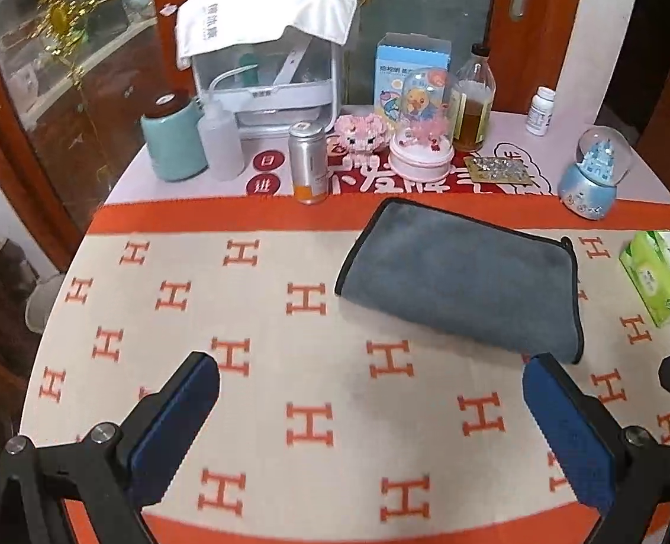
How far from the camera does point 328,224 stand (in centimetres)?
50.7

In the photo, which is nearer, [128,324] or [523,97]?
[128,324]

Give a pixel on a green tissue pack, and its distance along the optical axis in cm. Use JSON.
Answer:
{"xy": [662, 276], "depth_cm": 35.2}

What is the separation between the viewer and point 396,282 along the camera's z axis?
41.6cm

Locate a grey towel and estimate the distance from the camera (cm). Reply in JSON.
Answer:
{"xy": [463, 276], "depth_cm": 42.8}

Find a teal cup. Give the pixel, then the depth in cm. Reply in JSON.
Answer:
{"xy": [173, 142], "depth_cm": 52.2}

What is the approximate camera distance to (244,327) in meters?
0.412

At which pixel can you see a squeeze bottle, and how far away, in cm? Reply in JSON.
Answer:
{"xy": [220, 142], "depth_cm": 52.6}

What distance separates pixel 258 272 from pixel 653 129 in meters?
2.550

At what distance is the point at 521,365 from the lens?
1.194ft

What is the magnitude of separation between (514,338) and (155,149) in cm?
58.8

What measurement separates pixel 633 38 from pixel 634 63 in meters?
0.231

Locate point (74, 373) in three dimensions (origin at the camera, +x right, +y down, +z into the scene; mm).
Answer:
(-340, 134, 371)

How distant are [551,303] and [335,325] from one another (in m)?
0.266

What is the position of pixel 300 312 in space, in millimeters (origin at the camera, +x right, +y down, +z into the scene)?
(-40, 47, 423)

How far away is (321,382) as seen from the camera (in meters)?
0.370

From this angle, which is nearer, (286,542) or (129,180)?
(286,542)

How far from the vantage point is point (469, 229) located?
1.565 feet

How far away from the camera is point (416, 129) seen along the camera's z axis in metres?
0.522

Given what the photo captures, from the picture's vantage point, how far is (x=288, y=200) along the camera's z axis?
54.0 cm

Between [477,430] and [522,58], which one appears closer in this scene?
[477,430]

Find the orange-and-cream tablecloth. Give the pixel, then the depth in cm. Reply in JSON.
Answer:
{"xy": [309, 420], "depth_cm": 34.5}

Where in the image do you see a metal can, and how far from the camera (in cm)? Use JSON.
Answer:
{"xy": [308, 163], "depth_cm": 47.9}
